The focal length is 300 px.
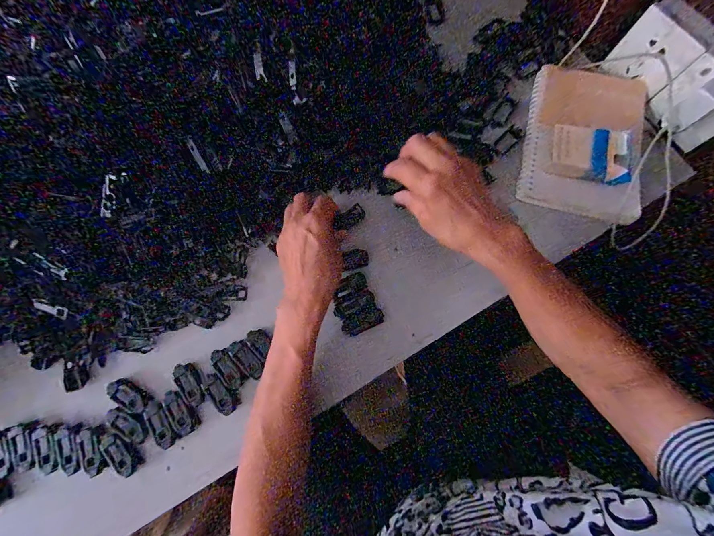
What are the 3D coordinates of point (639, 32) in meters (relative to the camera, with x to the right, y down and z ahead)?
(0.368, -0.306, 0.391)

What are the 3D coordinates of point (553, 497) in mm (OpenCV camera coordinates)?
(158, 184, 241)

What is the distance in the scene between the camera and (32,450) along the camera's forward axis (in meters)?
0.33

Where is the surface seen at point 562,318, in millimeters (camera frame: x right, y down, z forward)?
(201, 49, 295)

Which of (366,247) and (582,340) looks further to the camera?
(366,247)

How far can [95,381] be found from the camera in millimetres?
342

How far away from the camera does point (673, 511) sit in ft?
0.64

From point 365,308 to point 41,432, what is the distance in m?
0.39

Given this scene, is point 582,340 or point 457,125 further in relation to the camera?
point 457,125

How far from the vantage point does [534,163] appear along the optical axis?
39.1cm

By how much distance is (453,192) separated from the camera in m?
0.27

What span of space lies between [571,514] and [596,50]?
0.57 meters

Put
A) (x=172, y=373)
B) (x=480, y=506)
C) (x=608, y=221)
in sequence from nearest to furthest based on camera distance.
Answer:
(x=480, y=506) < (x=172, y=373) < (x=608, y=221)

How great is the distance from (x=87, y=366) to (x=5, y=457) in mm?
121

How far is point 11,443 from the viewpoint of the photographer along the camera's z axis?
0.33 m

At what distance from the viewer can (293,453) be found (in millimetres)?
269

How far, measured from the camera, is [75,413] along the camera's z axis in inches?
13.33

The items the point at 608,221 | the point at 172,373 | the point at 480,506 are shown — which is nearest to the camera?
the point at 480,506

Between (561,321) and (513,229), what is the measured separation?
0.10 metres

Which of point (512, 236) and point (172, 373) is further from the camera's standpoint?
point (172, 373)

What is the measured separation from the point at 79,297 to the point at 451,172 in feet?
1.40

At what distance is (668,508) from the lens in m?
0.20

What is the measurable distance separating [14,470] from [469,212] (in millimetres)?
546
